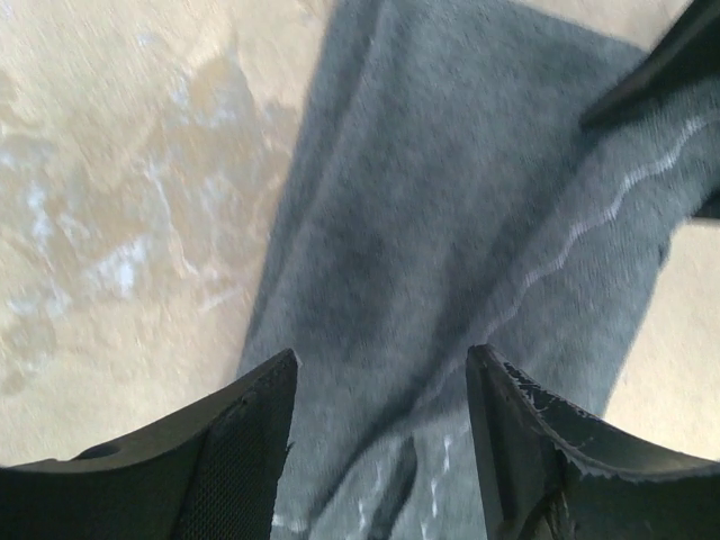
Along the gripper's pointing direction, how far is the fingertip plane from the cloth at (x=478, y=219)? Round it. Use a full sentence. Only counting the approach direction, the cloth at (x=478, y=219) is forward of the fingertip plane by 7 cm.
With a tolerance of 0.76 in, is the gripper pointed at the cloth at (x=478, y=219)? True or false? False.
